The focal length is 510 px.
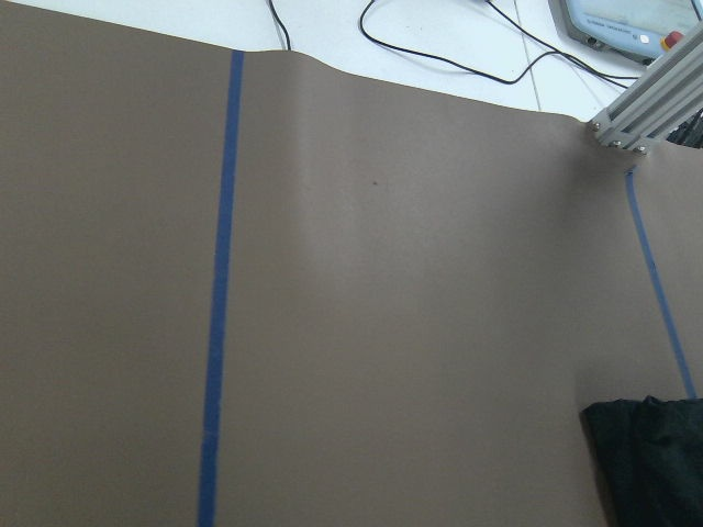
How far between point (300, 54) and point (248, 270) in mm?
220

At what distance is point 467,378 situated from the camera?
381 mm

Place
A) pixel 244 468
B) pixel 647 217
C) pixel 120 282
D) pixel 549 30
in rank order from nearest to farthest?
pixel 244 468
pixel 120 282
pixel 647 217
pixel 549 30

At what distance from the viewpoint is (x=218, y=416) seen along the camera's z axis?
0.32 m

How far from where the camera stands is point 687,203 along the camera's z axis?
540mm

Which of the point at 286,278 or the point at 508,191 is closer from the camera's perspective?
the point at 286,278

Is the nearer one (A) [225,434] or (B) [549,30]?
(A) [225,434]

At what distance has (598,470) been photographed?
0.38 metres

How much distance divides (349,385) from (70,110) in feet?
0.94

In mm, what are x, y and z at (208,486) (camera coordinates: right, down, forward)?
(-85, 131, 303)

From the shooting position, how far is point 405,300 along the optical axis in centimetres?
39.4

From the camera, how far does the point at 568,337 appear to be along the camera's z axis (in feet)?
1.39

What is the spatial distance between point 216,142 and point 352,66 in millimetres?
292

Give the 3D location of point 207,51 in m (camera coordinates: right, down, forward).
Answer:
(-0.124, -0.184, 0.436)

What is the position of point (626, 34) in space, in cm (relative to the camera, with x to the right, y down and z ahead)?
(42.6, -36.1, 79.0)

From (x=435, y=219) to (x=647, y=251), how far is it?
0.732ft

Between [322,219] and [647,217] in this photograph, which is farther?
[647,217]

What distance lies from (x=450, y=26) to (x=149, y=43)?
449 mm

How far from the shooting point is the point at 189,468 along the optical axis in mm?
304

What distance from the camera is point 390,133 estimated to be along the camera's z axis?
46.0 centimetres

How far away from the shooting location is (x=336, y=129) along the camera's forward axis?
0.44m

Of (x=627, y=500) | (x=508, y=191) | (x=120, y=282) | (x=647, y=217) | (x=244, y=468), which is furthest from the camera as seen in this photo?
(x=647, y=217)

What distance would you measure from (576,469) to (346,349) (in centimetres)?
19.2
